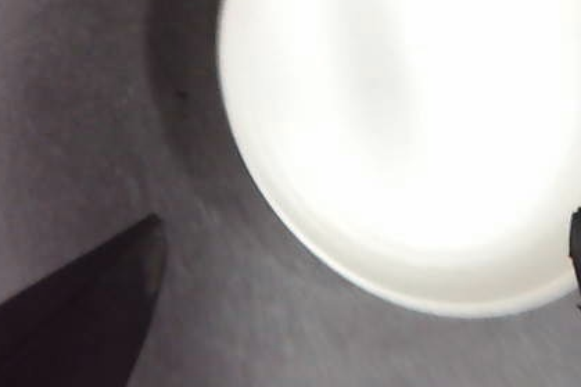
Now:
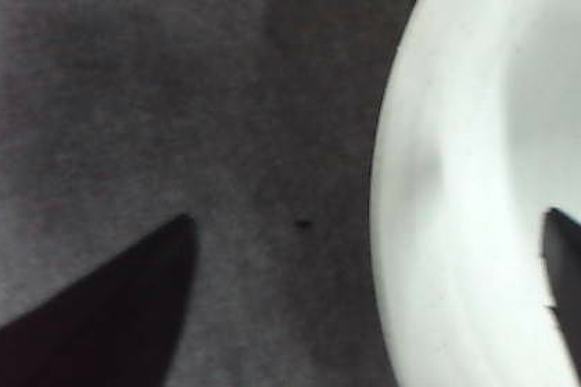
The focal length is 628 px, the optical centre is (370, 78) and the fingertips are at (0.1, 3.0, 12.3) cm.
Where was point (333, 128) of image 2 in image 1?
[198, 43]
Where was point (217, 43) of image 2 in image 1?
out of view
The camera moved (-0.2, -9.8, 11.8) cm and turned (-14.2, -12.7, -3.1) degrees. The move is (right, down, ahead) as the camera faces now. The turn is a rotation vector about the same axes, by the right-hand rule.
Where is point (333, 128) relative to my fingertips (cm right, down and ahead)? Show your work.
Same point in image 1: (198, 43)
Lens distortion: small
With the camera's turn undone = (198, 43) rotated by (14.2, 12.7, 3.1) degrees = (344, -121)
Shift in y = -121 - 128 = -249 px
Pixels from centre = -121 - 78 = -199 px
Depth = (focal length * move down - pixels from centre * move ahead) / shift = (628 * (-9.8) - (-199) * 11.8) / (-249) = (-6154.4 - (-2348.2)) / (-249) = -3806.2 / (-249) = 15.3 cm
Right of the camera = (x - centre x) * depth / focal length = (333 - 370) * 15.3 / 628 = -0.9 cm
Down from the camera = (y - centre y) * depth / focal length = (128 - 78) * 15.3 / 628 = 1.2 cm
Offset = (right, down, depth) - fingertips = (-0.9, 1.2, 15.3) - (0.1, 3.0, 12.3) = (-1.0, -1.8, 3.0) cm
Is that point where the fingertips would close? no
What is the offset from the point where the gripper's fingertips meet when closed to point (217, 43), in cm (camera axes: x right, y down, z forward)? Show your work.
Same point in image 1: out of view, so can't triangulate
Depth: about 14.8 cm
Right of the camera = (x - centre x) * depth / focal length = (217 - 370) * 14.8 / 628 = -3.6 cm
Down from the camera = (y - centre y) * depth / focal length = (43 - 78) * 14.8 / 628 = -0.8 cm
Offset = (right, down, depth) - fingertips = (-3.6, -0.8, 14.8) - (0.1, 3.0, 12.3) = (-3.7, -3.8, 2.5) cm
Is that point where the fingertips would close? no
